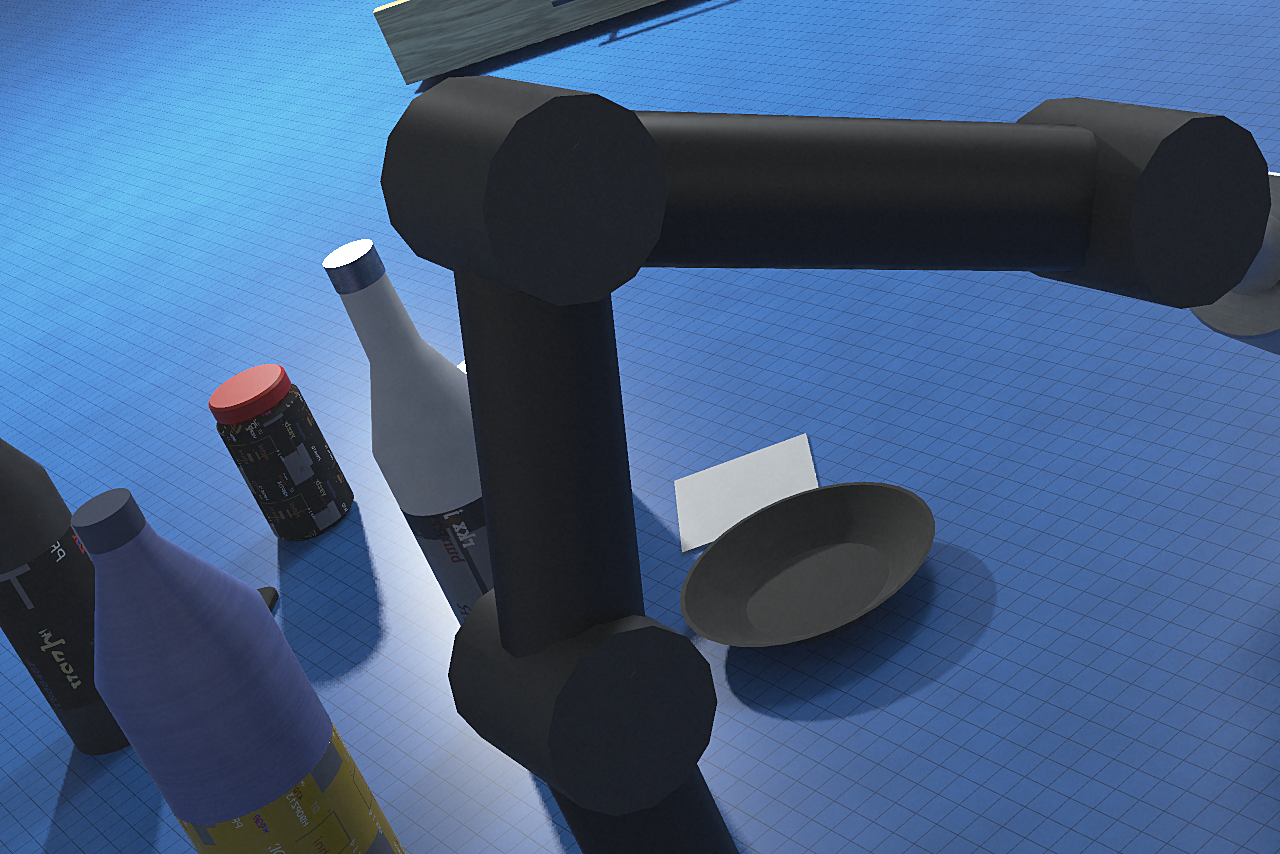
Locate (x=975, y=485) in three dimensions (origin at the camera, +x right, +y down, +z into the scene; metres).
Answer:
(0.205, 0.036, 1.350)

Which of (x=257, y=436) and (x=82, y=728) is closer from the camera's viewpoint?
(x=82, y=728)

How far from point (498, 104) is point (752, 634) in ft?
1.699

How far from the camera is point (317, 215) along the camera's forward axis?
2.259m

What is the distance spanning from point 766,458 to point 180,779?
545 millimetres

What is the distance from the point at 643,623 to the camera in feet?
2.985

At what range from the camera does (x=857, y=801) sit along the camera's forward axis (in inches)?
44.73

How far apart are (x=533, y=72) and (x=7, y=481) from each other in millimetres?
1116

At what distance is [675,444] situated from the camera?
154.3 cm

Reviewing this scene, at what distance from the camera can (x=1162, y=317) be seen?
4.714 feet

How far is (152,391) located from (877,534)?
90.5 cm

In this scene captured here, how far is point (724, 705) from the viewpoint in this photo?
4.111ft

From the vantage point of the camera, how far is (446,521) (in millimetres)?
1250

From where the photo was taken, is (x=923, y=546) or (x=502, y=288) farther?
(x=923, y=546)

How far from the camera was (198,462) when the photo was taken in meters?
1.834

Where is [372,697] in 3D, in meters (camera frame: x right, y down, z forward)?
(-0.170, 0.172, 1.407)

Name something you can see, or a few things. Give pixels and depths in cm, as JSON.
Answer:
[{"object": "plate", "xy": [807, 565], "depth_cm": 133.7}, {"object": "jar", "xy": [281, 453], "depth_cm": 159.5}]
